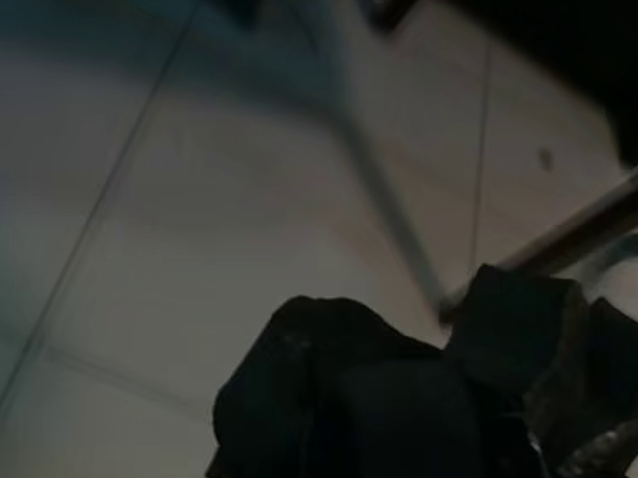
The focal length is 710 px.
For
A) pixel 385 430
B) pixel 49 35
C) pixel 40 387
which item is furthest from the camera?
pixel 49 35

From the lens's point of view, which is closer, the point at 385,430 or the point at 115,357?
the point at 385,430

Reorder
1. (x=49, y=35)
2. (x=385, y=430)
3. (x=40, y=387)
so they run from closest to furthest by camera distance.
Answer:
(x=385, y=430), (x=40, y=387), (x=49, y=35)

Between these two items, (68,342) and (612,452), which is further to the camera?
(68,342)

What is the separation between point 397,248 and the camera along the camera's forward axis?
112.5 centimetres

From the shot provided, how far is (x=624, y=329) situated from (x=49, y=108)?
3.182 ft

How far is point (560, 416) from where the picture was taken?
0.351ft

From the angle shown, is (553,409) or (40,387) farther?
(40,387)

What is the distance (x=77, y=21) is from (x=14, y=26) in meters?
0.09

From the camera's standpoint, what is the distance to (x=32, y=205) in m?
0.89

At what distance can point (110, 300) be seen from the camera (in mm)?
852

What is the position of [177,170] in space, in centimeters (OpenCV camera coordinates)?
(-19.8, -9.5, 100.6)

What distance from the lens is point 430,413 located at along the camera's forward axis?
0.09 meters

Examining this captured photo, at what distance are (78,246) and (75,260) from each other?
2.1cm

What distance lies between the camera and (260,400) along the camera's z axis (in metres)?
0.12

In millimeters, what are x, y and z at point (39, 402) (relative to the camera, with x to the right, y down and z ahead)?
(-301, 176, 745)

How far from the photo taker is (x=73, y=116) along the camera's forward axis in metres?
0.98

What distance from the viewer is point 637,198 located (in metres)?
0.81

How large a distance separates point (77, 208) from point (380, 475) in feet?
2.91

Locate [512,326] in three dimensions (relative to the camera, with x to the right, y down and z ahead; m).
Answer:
(0.033, 0.015, 0.117)

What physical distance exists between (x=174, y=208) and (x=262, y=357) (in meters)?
0.87

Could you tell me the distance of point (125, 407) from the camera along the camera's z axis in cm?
78.1

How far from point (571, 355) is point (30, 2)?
3.657ft
